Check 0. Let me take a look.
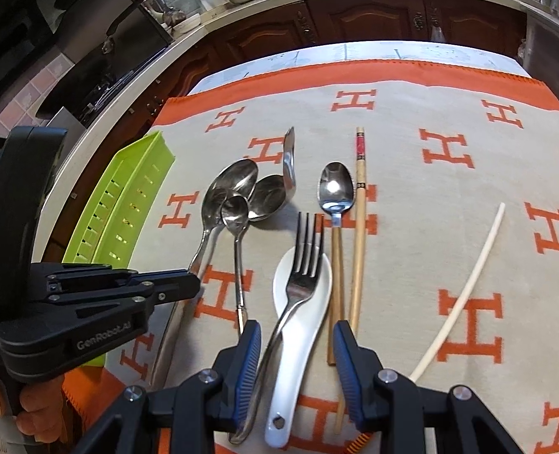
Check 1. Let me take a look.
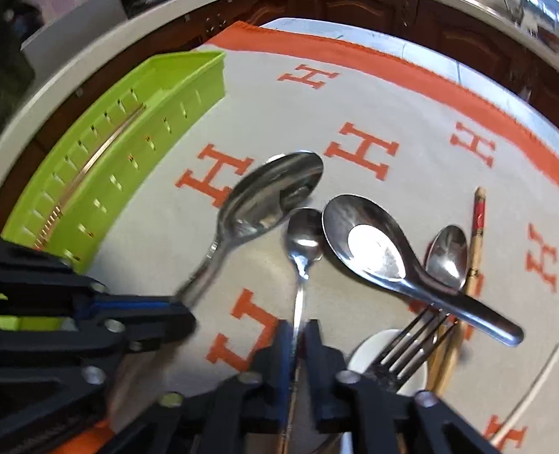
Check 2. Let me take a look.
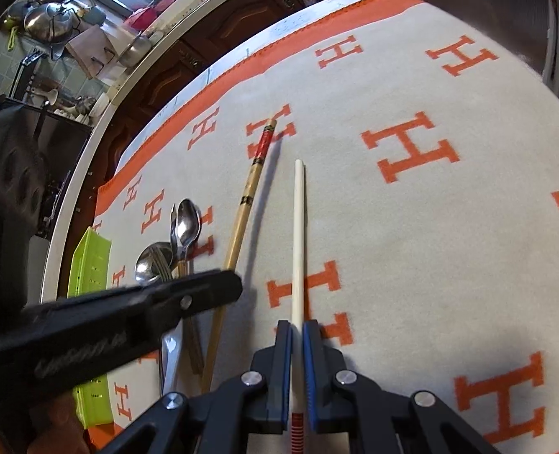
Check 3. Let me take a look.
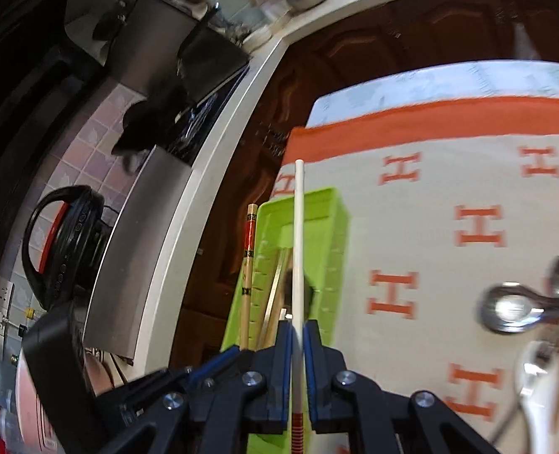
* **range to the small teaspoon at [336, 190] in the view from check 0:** 18.7 cm
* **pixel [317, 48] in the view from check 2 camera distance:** 22.8 cm
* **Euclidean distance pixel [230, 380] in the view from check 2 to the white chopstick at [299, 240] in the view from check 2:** 8.8 cm
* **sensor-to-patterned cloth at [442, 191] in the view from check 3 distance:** 22.8 cm
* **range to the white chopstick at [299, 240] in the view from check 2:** 14.4 cm
